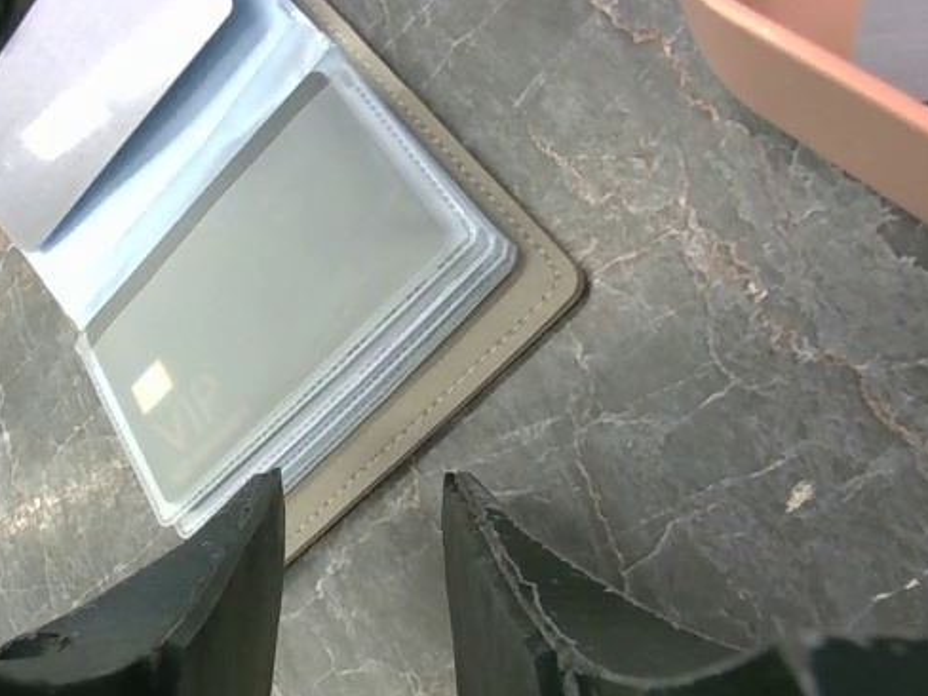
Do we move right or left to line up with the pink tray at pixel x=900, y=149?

Right

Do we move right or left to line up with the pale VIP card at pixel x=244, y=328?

Left

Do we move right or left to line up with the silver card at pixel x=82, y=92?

Left

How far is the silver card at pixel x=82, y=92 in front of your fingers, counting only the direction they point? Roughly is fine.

Roughly 9 cm

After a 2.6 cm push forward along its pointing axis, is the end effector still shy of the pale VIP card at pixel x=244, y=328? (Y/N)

Y

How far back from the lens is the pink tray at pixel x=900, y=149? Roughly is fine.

Roughly 10 cm

